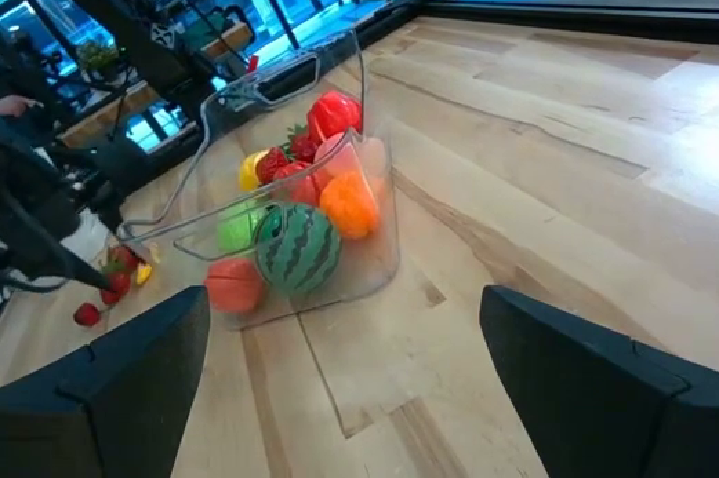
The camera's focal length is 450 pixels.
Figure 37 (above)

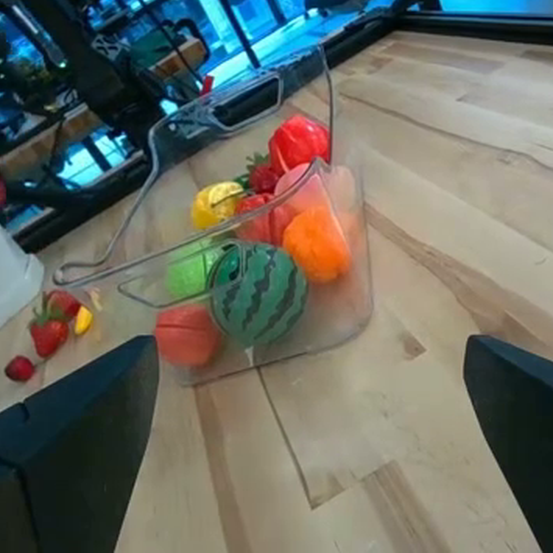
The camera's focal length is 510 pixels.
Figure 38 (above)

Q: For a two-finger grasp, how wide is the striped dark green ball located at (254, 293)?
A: Roughly 5.9 cm
